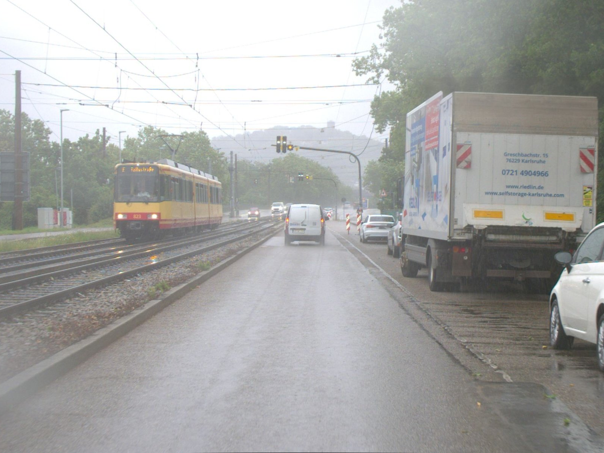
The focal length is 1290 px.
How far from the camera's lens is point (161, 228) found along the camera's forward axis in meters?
59.5

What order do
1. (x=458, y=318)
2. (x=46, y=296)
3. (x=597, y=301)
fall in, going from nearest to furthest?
(x=597, y=301), (x=458, y=318), (x=46, y=296)

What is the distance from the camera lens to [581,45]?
38335 mm

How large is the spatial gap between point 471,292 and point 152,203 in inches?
1332

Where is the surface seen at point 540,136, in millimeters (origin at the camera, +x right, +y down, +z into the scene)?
(4092, -1526, 22230)

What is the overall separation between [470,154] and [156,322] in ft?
24.3

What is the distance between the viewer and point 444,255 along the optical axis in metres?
24.6

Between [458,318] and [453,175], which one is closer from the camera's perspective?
[458,318]

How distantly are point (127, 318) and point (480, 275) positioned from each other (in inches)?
318

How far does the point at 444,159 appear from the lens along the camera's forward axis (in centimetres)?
2441

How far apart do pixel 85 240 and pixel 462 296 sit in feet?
106

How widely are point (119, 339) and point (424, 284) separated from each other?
13.9m

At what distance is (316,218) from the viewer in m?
55.1

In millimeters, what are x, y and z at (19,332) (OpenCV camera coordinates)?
(-3256, 1215, 14875)

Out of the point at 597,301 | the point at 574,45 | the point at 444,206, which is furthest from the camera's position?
the point at 574,45

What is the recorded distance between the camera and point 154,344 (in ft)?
47.2

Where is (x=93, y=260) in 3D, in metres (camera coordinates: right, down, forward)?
(-5.48, 0.89, 34.08)

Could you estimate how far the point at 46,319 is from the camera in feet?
56.2

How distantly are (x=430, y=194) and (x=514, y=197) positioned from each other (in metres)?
4.40

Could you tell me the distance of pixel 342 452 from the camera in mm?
8189

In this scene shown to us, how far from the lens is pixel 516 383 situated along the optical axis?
2216 centimetres
